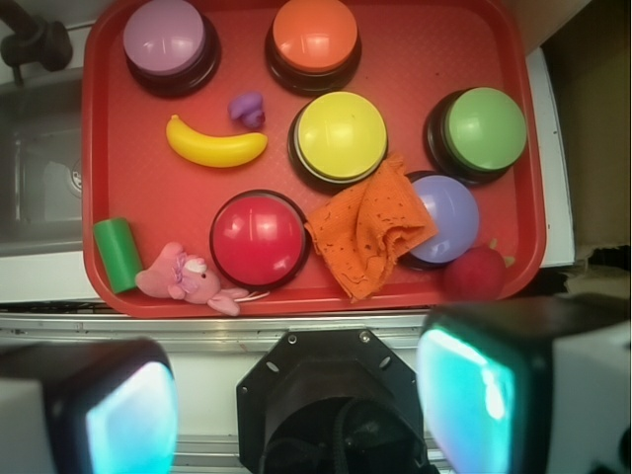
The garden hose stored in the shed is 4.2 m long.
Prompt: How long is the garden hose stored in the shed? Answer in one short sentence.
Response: The garden hose is 4.2 m long.

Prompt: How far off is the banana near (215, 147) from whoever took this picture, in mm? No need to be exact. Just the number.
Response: 271

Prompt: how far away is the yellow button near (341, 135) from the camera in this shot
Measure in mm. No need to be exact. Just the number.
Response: 265

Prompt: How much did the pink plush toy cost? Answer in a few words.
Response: Can't tell from the photo

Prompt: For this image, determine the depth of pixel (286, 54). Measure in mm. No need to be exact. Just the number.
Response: 264

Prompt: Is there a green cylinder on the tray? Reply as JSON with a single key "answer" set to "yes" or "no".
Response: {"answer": "yes"}

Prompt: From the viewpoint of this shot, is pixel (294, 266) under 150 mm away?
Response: no

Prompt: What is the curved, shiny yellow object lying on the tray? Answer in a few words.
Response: A toy banana

